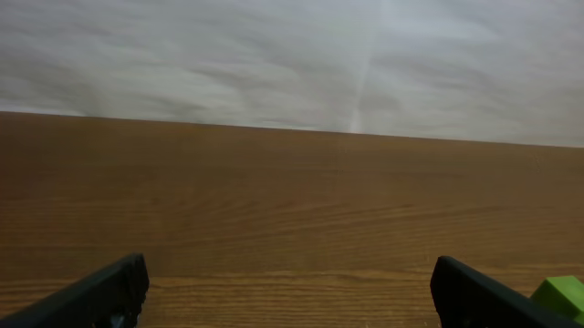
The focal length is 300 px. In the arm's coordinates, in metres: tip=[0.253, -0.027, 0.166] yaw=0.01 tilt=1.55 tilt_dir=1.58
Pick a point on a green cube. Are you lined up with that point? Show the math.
Green cube: pixel (564, 294)
Spot straight below the gripper: below the picture
Gap right in the picture ≈ 0.203 m
Gap up in the picture ≈ 0.084 m
Picture right, in the arm's axes = (cos(yaw), sin(yaw)) = (cos(0.01), sin(0.01)) = (1.000, 0.010)
Picture up, in the arm's axes = (-sin(yaw), cos(yaw)) = (-0.010, 1.000)
Move = gap right · picture right + gap up · picture up = 0.203 · (1.000, 0.010) + 0.084 · (-0.010, 1.000) = (0.202, 0.086) m
Goal = tip + move = (0.253, -0.027) + (0.202, 0.086) = (0.455, 0.059) m
Distance to move = √(0.202² + 0.086²) = 0.220 m
Lined up (within 0.02 m)? 0.220 ≥ 0.02, so no
